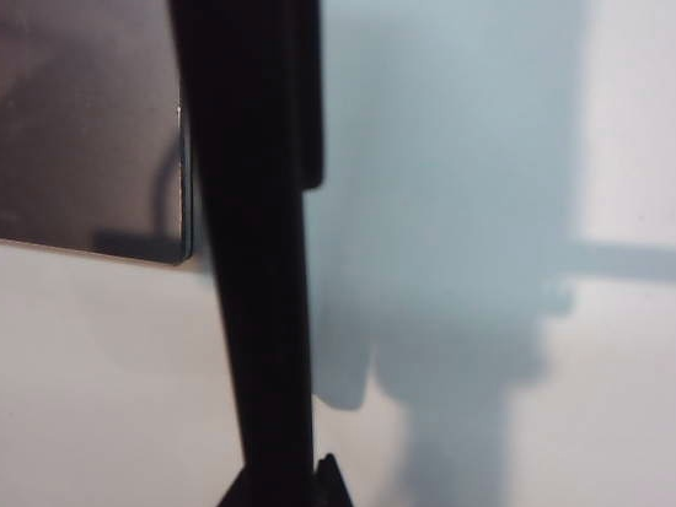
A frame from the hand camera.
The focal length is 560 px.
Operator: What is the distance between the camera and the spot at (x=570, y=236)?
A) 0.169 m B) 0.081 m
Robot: A) 0.169 m
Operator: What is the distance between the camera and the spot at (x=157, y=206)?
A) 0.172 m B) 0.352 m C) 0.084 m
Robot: A) 0.172 m
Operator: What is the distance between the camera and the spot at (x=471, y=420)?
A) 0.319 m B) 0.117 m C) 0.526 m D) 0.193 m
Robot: D) 0.193 m
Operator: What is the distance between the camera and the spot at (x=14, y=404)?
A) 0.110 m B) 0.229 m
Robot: B) 0.229 m
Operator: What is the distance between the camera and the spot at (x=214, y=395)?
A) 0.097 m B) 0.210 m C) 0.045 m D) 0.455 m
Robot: B) 0.210 m
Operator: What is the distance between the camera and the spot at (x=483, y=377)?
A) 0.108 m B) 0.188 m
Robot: B) 0.188 m
